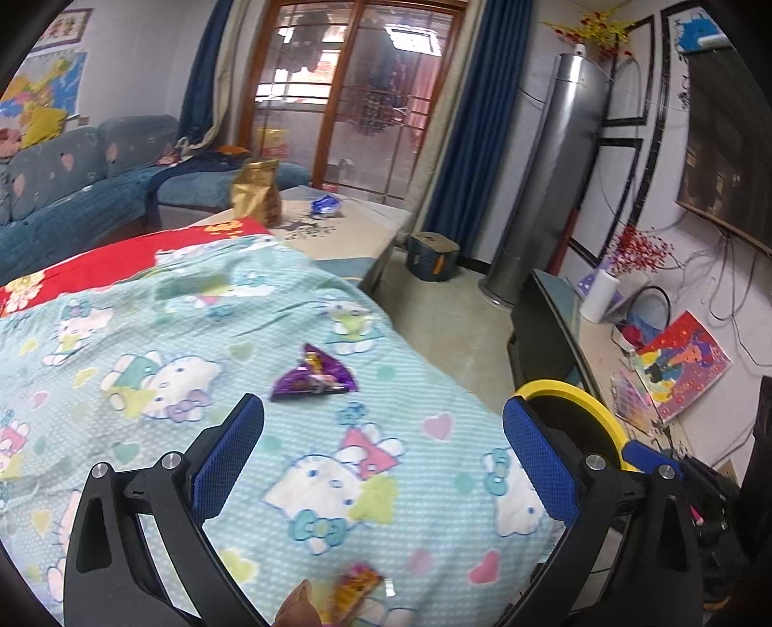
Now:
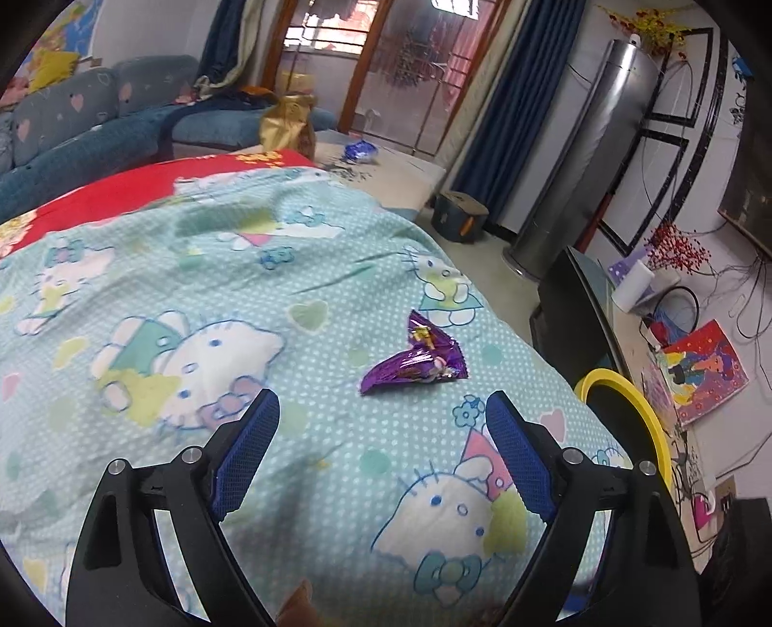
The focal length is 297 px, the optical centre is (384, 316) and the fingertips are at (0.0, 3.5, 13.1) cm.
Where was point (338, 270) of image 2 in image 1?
[264, 318]
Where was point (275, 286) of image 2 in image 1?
[221, 332]
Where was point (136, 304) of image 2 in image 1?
[130, 346]
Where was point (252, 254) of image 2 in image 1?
[204, 311]
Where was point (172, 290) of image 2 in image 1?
[153, 337]
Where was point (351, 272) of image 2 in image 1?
[273, 319]
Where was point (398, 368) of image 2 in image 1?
[290, 383]
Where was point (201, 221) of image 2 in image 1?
[173, 288]
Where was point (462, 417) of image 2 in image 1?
[344, 418]
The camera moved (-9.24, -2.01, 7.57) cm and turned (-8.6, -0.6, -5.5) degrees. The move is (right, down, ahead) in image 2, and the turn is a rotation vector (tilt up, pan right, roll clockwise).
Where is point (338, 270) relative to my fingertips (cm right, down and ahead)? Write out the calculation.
In image 1: (264, 318)
Lens distortion: too large to triangulate
Estimated depth ≈ 24.1 cm
Right of the camera = (x - centre x) * depth / focal length = (338 - 384) * 24.1 / 297 = -3.7 cm
Down from the camera = (y - centre y) * depth / focal length = (270 - 316) * 24.1 / 297 = -3.7 cm
From the fingertips = (right, down, depth) - fingertips = (-3.7, -3.7, 24.1) - (0.0, 3.5, 13.1) = (-3.7, -7.2, 11.0) cm
Between the fingers? no
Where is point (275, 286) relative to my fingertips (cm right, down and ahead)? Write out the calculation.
In image 1: (221, 332)
Lens distortion: too large to triangulate
Estimated depth ≈ 21.2 cm
Right of the camera ≈ -8.1 cm
Down from the camera ≈ -2.2 cm
From the fingertips = (right, down, depth) - fingertips = (-8.1, -2.2, 21.2) - (0.0, 3.5, 13.1) = (-8.1, -5.7, 8.1) cm
Between the fingers? no
